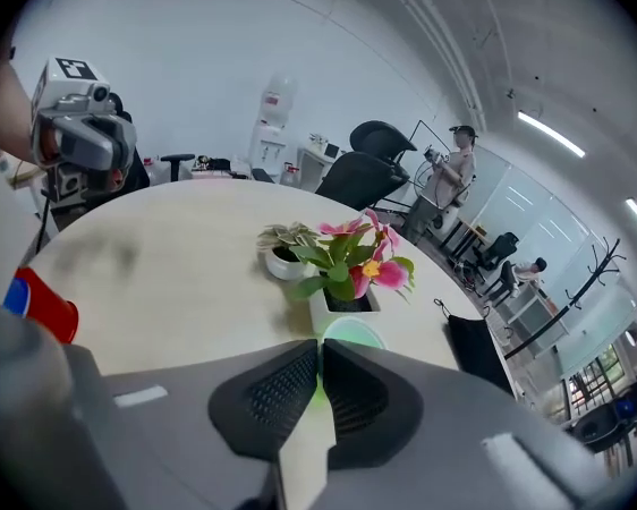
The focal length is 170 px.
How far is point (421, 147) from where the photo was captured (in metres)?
2.172

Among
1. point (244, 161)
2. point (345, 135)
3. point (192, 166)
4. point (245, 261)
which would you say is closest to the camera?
point (245, 261)

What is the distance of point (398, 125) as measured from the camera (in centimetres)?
206.5

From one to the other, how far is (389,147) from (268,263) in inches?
26.54

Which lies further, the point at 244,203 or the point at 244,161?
the point at 244,161

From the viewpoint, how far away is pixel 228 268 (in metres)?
0.233

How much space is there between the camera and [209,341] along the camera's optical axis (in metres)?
0.153

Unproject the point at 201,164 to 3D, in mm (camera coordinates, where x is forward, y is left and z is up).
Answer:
(1080, 899, 689)

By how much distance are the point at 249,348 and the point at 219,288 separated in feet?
0.292

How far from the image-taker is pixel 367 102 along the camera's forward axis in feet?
5.455

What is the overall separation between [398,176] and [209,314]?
0.740m

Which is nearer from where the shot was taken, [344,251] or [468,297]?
[344,251]

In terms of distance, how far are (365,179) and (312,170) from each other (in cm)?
132.7

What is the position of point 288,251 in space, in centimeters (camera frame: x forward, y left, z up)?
(23.6, 4.2, 0.6)

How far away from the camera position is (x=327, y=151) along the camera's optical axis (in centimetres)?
155.8

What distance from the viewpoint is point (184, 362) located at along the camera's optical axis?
12.7 cm

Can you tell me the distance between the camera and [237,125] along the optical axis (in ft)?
4.269
